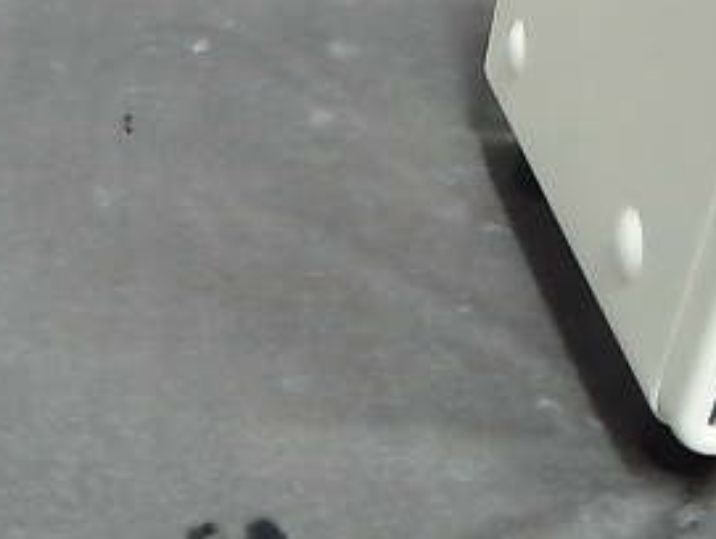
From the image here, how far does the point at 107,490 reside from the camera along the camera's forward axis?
0.287 m

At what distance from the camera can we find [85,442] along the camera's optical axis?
300 millimetres

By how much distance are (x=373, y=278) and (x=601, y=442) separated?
9.1cm

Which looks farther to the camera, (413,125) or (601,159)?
(413,125)

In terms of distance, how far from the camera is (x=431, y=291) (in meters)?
0.375

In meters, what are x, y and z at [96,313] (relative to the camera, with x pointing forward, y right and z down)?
(0.347, -0.077, 0.013)

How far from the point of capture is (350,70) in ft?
1.676

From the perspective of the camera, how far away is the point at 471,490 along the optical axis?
30.2 cm

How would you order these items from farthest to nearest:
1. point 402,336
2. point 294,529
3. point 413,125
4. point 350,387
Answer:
point 413,125 > point 402,336 > point 350,387 > point 294,529

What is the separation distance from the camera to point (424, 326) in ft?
1.176

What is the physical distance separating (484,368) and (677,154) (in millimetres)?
92

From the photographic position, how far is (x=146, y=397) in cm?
31.7

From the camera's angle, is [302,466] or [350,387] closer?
[302,466]

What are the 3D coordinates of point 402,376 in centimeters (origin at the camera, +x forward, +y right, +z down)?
(33.7, 1.2, 3.0)

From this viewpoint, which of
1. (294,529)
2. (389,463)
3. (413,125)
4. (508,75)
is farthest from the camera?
(413,125)

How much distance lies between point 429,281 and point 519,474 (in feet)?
0.288

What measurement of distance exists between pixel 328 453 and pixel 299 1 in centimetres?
31.7

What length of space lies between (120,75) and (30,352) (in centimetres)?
18.8

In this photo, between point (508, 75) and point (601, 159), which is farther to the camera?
point (508, 75)

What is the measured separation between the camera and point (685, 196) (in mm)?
274

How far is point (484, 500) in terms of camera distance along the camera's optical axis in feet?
0.983

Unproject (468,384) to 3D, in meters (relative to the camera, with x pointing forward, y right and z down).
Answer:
(0.337, 0.031, 0.032)

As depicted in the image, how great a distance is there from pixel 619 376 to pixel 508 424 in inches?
1.64
